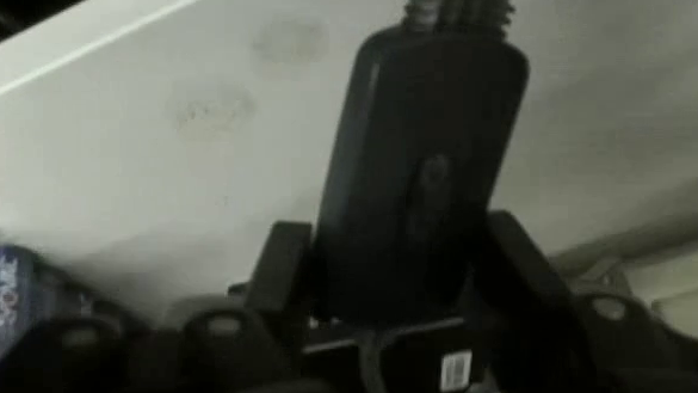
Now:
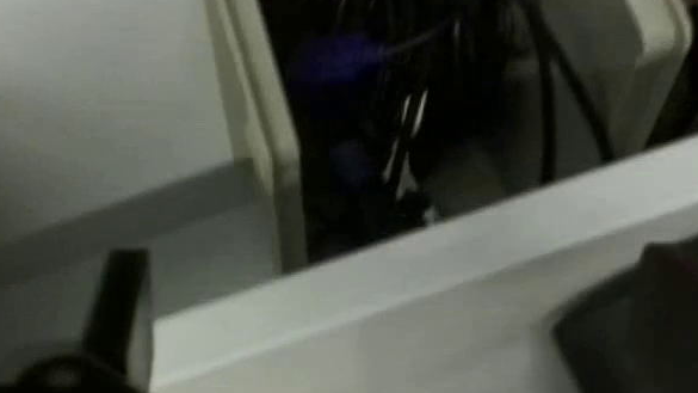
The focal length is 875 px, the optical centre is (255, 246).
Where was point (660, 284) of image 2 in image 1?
on the gripper
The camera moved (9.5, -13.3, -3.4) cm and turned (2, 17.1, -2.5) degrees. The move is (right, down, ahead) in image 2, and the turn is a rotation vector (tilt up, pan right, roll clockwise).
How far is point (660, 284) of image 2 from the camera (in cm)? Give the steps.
Match in image 1: it moves with the camera, so can't triangulate
Depth ≈ 14.5 cm
